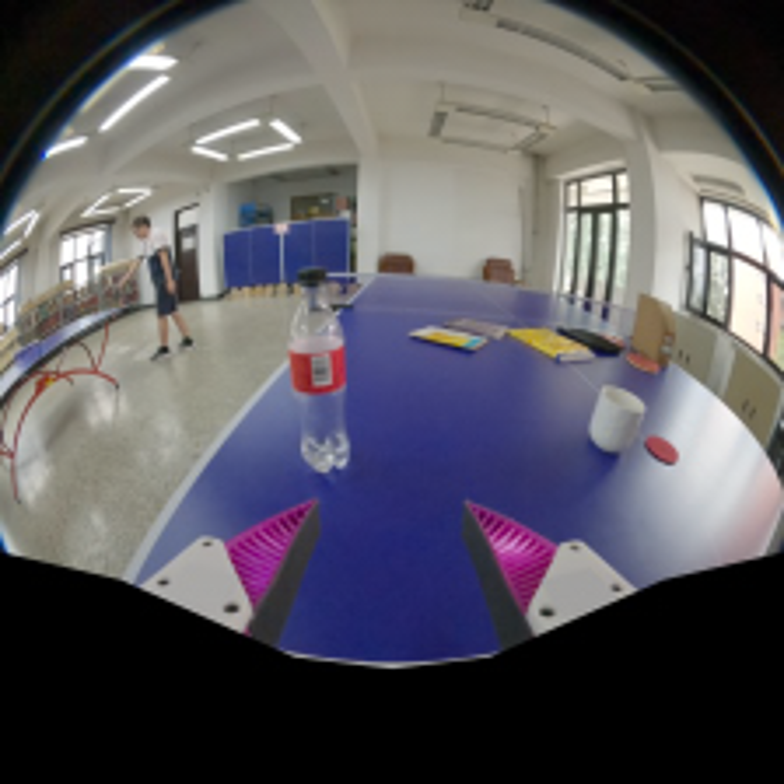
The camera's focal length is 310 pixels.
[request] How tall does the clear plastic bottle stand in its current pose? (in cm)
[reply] I'd say 23.3 cm.
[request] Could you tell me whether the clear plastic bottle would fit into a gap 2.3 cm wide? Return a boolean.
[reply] false
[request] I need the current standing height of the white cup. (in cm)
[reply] I'd say 8.7 cm.
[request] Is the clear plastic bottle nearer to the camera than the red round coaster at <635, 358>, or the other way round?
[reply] The clear plastic bottle is nearer the lens.
